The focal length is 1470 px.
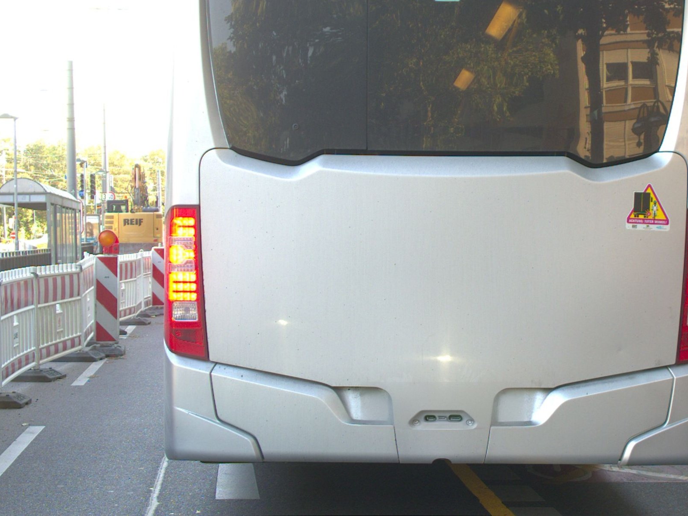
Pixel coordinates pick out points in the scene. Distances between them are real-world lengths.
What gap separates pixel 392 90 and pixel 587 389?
1.56 meters

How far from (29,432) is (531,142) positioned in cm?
576

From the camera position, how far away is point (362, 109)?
21.1 feet

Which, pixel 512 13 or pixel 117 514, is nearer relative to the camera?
pixel 512 13

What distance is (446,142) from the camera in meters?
6.45

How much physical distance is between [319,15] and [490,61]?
0.77 meters

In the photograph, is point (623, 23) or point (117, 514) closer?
point (623, 23)

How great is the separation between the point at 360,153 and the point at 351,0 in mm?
669

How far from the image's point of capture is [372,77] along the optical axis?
6.45 meters

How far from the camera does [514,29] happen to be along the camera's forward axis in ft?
21.2

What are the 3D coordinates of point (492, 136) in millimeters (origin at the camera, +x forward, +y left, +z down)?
(6474, -653, -531)

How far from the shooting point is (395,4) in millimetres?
6464

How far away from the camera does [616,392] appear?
6.49m

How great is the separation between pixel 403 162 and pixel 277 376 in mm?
1088

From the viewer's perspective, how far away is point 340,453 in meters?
6.47

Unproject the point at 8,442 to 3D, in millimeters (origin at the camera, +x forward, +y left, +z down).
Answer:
(10412, 2363, 1290)

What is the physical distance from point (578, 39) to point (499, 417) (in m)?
1.68

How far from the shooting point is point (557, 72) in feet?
21.1

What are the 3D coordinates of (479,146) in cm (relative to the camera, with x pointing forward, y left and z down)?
(643, -59, -48)

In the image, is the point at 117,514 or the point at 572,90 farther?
the point at 117,514

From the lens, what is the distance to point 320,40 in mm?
6437
